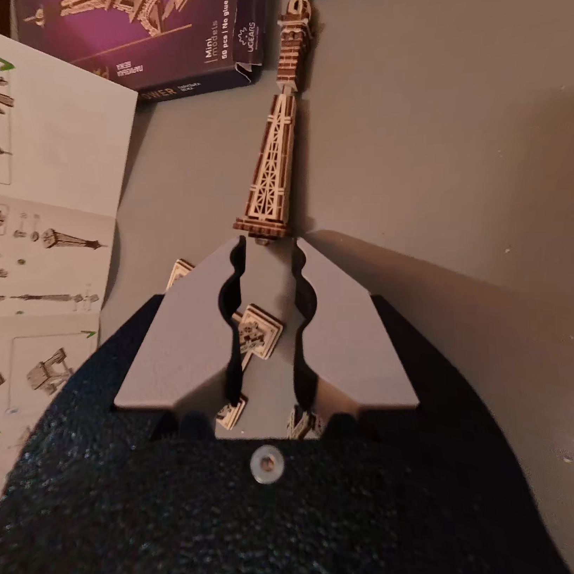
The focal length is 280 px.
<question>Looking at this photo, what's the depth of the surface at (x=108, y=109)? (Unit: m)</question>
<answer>0.16 m.</answer>
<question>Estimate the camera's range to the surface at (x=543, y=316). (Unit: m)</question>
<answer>0.12 m.</answer>
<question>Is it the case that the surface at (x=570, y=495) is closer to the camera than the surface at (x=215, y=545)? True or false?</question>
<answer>False.</answer>
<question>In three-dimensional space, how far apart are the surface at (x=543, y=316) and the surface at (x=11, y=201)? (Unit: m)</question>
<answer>0.29 m.</answer>
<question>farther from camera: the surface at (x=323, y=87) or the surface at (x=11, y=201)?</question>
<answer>The surface at (x=11, y=201).</answer>
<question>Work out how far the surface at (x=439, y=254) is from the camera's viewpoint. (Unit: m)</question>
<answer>0.13 m.</answer>
